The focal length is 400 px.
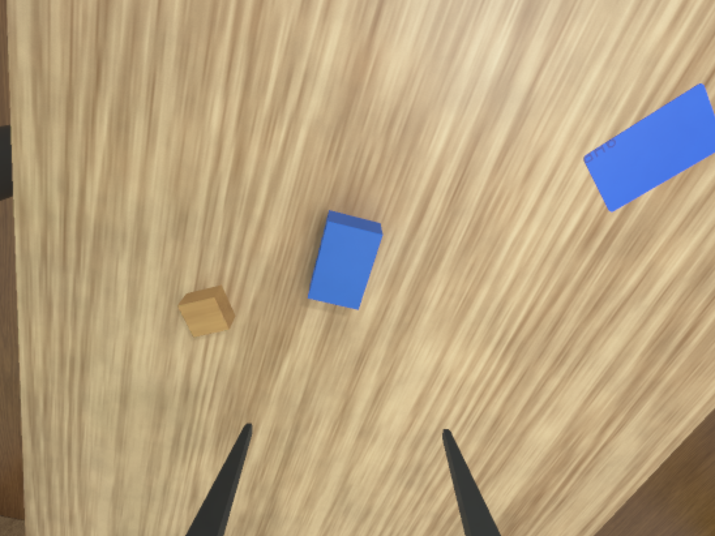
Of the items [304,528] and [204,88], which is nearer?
[204,88]

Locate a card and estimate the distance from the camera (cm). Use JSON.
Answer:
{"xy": [655, 149], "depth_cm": 30.0}

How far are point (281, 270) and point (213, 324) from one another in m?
0.072

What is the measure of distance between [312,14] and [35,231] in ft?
0.911

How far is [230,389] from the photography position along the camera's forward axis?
396mm

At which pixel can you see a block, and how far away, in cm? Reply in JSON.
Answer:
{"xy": [345, 260], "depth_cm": 30.6}

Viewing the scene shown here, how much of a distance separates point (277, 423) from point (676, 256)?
0.393 metres

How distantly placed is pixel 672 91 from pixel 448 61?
0.158 metres

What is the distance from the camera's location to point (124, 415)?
1.342 feet

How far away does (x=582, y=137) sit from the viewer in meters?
0.296

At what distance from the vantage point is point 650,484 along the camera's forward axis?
150.8 cm

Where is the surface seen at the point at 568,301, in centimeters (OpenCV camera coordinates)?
(18.3, 2.9, 35.8)

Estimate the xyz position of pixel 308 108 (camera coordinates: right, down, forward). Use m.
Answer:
(-0.036, -0.114, 0.282)

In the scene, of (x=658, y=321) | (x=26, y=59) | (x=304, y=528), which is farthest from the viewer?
(x=304, y=528)

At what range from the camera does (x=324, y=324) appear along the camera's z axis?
1.193 ft

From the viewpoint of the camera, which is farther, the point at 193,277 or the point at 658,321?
the point at 658,321

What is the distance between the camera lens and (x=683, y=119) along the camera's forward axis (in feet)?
0.954

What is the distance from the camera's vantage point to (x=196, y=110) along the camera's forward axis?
0.920 feet

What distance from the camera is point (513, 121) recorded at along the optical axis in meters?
0.289
